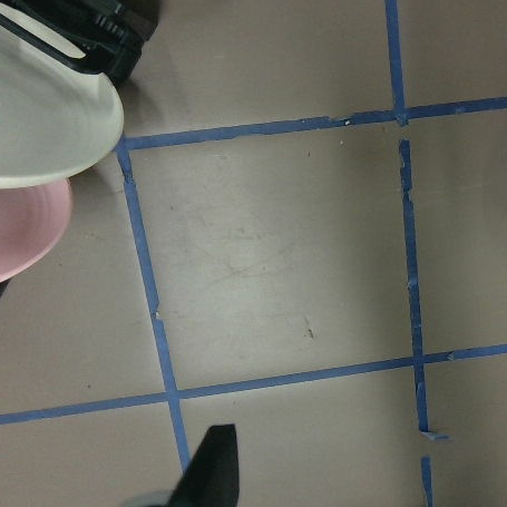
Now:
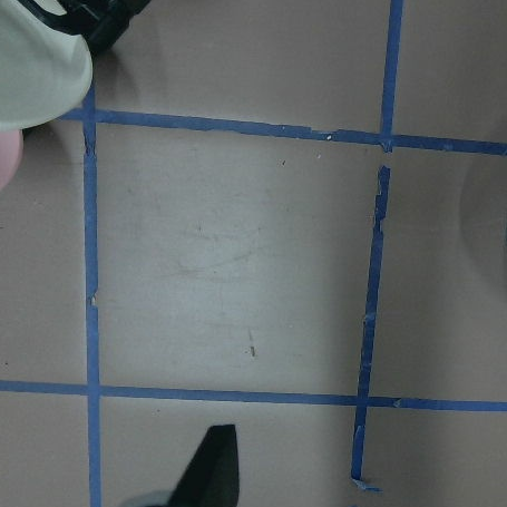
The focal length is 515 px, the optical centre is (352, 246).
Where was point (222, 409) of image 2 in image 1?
[292, 391]
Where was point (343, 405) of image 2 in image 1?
[402, 366]
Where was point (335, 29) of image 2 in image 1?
[335, 18]
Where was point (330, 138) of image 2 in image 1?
[348, 123]
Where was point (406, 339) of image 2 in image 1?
[449, 296]
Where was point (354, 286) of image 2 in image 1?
[394, 257]
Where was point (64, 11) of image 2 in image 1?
[83, 53]
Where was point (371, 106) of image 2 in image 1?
[381, 85]
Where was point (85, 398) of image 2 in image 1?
[166, 404]
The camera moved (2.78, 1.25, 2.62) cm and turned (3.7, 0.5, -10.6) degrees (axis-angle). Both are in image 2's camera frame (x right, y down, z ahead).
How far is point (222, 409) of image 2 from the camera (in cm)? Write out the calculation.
In image 1: (292, 391)
Lens distortion: small
Corrected for the turn = (292, 391) rotated by (-3.7, -0.5, 10.6) degrees = (257, 413)
Disparity in x = 257 − 222 = 35 px
Pixels from centre = 257 − 352 = -95 px
Depth = (focal length × move right − pixels from centre × move ahead) ÷ disparity = (515 × 2.78 − (-95) × 2.62) ÷ 35 = (1431.7 − (-248.9)) ÷ 35 = 1680.6 ÷ 35 = 48.0 cm
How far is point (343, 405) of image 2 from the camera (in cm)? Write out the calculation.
In image 1: (402, 366)
Lens distortion: small
Corrected for the turn = (402, 366) rotated by (-3.7, -0.5, 10.6) degrees = (372, 408)
Disparity in x = 372 − 343 = 29 px
Pixels from centre = 372 − 352 = 20 px
Depth = (focal length × move right − pixels from centre × move ahead) ÷ disparity = (515 × 2.78 − 20 × 2.62) ÷ 29 = (1431.7 − 52.4) ÷ 29 = 1379.3 ÷ 29 = 47.6 cm
